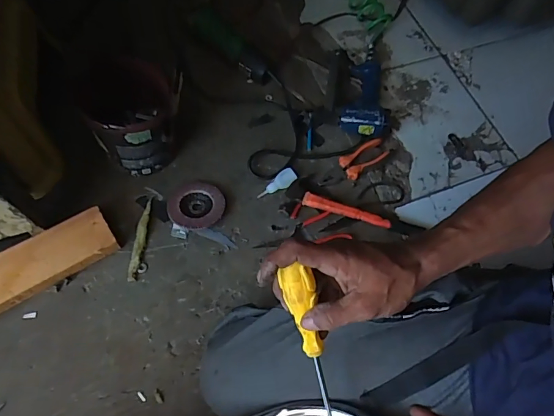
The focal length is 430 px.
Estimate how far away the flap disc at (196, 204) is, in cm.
74.0
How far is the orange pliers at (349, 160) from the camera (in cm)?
80.8
